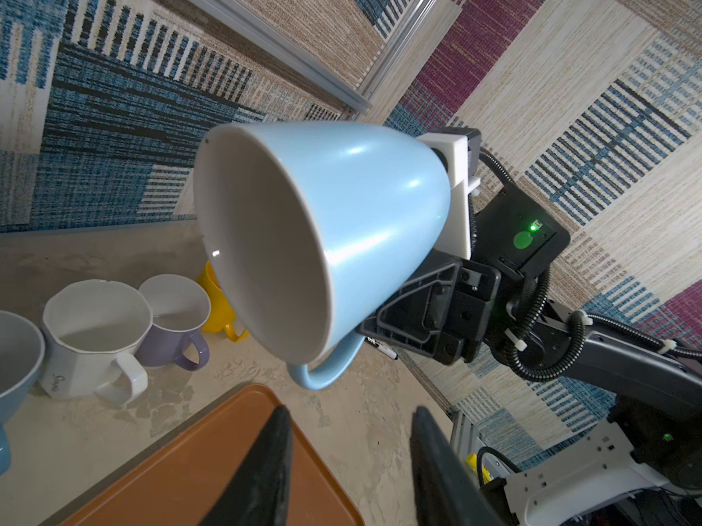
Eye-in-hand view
Q1. If I drew a straight line from the point at (161, 39) to the point at (492, 234), how long would it be in centimetres? Answer in JSON.
A1. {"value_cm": 47.1}

Q2. If I drew a straight line from the point at (97, 106) to the point at (360, 233), how long would it be in centimetres? Answer in JSON.
A2. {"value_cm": 49.5}

Q3. If I drew a straight line from the point at (585, 335) to the point at (529, 360), how long would it be in centimetres? Answer in JSON.
A3. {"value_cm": 5.8}

